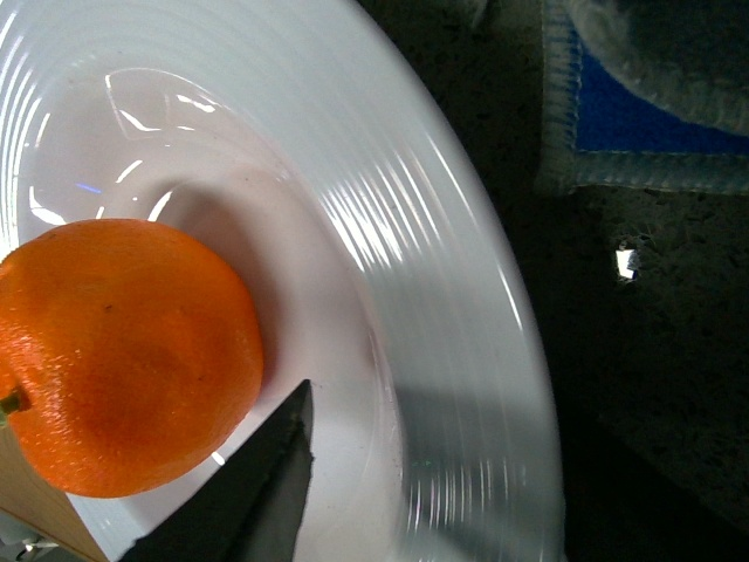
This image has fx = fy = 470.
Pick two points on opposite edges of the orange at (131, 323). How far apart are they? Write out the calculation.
Physical size ~ 7.0 cm
Endpoints: (131, 219), (131, 493)
Apparent size = 493 - 219 = 274 px
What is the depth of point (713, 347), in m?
0.084
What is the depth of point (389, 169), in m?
0.071
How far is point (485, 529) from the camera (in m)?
0.080
